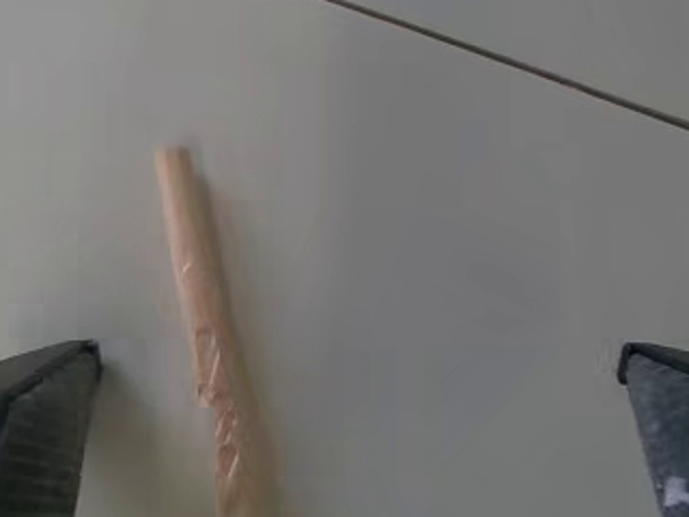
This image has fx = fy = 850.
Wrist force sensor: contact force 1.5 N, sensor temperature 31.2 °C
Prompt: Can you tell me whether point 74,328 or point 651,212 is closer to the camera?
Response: Point 74,328

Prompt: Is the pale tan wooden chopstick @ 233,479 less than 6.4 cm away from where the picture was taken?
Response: No

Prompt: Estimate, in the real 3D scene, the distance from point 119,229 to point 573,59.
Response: Roughly 7.3 cm

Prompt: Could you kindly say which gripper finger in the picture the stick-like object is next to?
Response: The stick-like object is next to the left gripper finger.

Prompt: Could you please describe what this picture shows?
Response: A thin tan stick-like object with a shiny, wrinkled lower part lies on a plain grey surface between two dark gripper fingers, with a thin dark line crossing the upper right.

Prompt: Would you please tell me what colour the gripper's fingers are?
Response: Dark grey to black

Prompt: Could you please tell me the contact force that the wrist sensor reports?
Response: The wrist sensor reports a contact force of 1.5 N.

